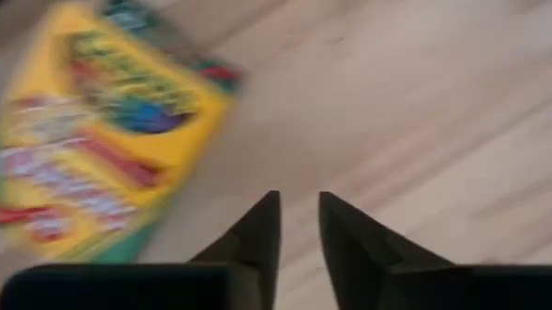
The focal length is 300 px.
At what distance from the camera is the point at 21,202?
0.475 feet

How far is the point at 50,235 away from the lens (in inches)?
5.80

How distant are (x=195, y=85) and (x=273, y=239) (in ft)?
0.314

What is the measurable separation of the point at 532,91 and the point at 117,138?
214 mm

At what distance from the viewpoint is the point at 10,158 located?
0.470 ft

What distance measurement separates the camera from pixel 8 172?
14.3 centimetres

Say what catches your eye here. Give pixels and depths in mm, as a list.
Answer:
- yellow-and-green crayon box (95,133): 144 mm

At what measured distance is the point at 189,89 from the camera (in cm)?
14.5

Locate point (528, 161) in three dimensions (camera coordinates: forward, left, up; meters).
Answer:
(0.162, -0.137, -0.004)

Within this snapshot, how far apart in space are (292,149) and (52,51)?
0.122 meters

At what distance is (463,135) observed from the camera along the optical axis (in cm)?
15.8

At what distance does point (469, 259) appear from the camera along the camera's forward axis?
16.7 cm

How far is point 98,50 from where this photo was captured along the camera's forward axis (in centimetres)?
14.0

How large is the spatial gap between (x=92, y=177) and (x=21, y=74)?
0.057 m

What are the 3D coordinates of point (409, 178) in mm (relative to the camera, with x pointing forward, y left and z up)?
(159, -70, -12)
